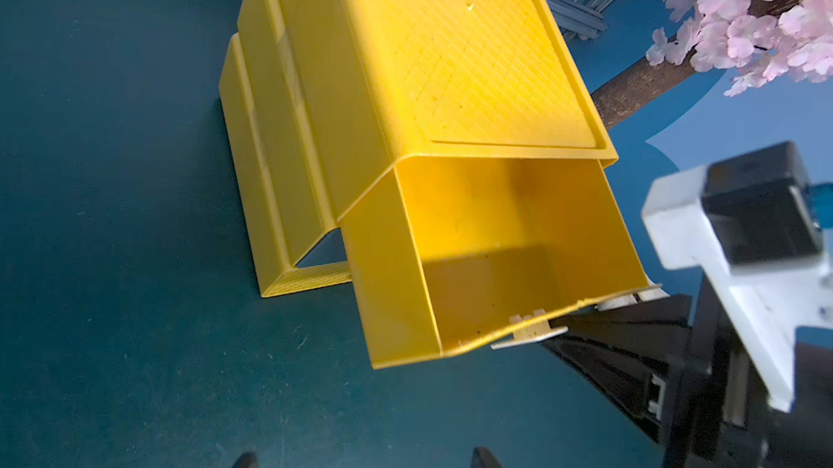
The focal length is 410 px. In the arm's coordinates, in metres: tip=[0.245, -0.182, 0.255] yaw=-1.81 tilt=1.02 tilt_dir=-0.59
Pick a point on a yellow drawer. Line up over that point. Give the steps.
Yellow drawer: at (497, 263)
Going straight down, the gripper lands at: (195, 439)
Error right in the picture ≈ 0.162 m
Error up in the picture ≈ 0.102 m
Picture right, in the arm's axes = (cos(yaw), sin(yaw)) = (cos(-1.81), sin(-1.81)) = (-0.237, -0.972)
Picture up, in the arm's axes = (-sin(yaw), cos(yaw)) = (0.972, -0.237)
Move = error right * picture right + error up * picture up = 0.162 * (-0.237, -0.972) + 0.102 * (0.972, -0.237) = (0.061, -0.182) m
New position = tip + move = (0.245, -0.182) + (0.061, -0.182) = (0.306, -0.364) m
Length of the move = sqrt(0.061^2 + (-0.182)^2) = 0.192 m
Already lined up (within 0.02 m)? 0.192 >= 0.02, so no
